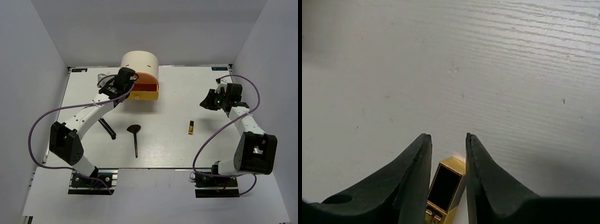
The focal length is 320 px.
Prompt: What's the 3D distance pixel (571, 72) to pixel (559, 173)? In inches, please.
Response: I'd say 3.0 inches.

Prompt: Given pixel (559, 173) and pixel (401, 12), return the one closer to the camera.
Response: Pixel (559, 173) is closer to the camera.

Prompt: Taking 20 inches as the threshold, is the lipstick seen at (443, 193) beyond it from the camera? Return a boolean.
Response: False

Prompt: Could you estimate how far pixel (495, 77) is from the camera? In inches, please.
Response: 10.1 inches or so.

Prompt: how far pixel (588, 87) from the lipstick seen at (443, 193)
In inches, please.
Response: My estimate is 5.5 inches.

